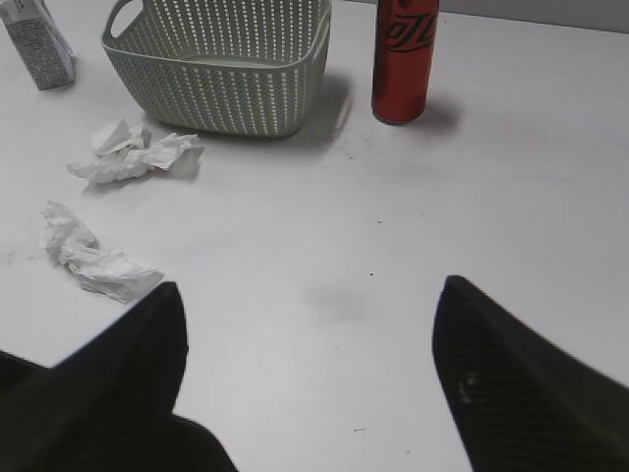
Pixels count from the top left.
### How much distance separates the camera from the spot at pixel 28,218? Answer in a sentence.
The spot at pixel 28,218 lies at roughly 44 cm from the camera.

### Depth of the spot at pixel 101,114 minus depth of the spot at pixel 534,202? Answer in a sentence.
Seen from the camera, the spot at pixel 101,114 lies further off than the spot at pixel 534,202 by about 13 cm.

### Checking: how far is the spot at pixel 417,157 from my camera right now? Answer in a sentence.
The picture puts the spot at pixel 417,157 at a depth of 45 cm.

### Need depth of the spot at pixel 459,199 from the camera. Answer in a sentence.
Along the camera's viewing axis, the spot at pixel 459,199 is 41 cm out.

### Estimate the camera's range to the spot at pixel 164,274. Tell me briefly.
The depth of the spot at pixel 164,274 is 39 cm.

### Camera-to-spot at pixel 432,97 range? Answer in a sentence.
The camera sees the spot at pixel 432,97 at a depth of 51 cm.

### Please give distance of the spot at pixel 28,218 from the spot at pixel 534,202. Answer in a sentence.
In the real scene, the spot at pixel 28,218 and the spot at pixel 534,202 are separated by 44 cm, point to point.

